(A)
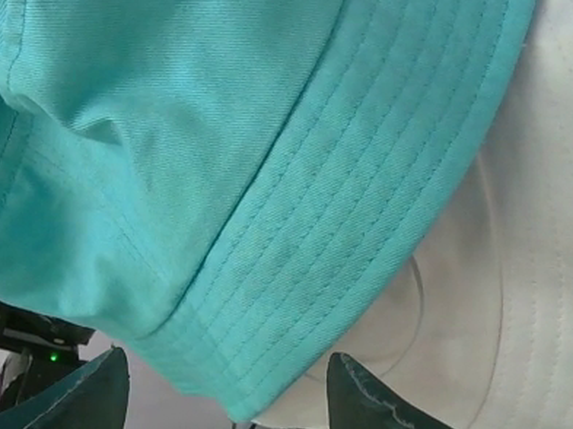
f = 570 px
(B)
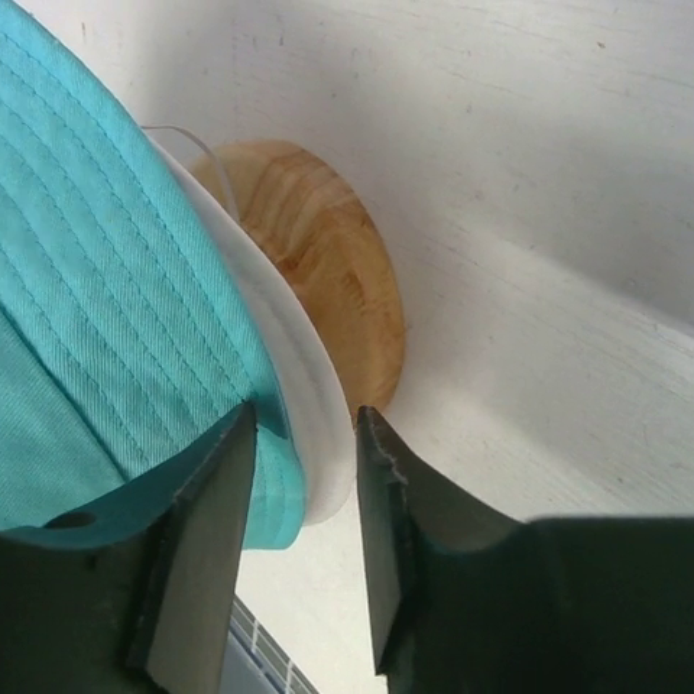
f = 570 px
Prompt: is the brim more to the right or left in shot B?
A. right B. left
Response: B

